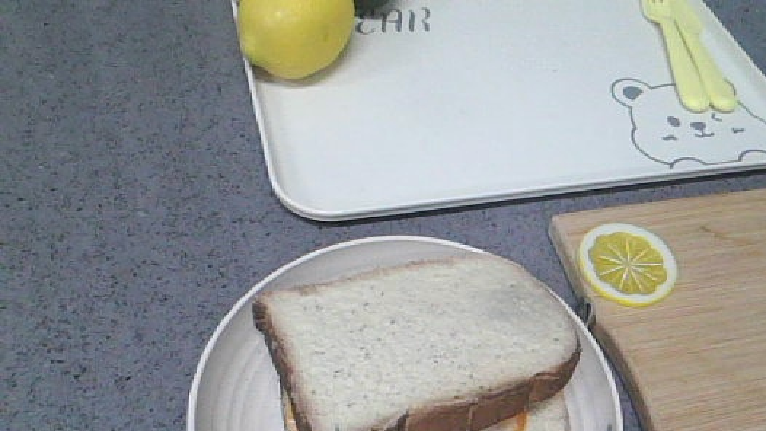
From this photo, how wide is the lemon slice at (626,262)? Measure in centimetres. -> 5.8 cm
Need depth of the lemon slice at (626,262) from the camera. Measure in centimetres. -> 41.0 cm
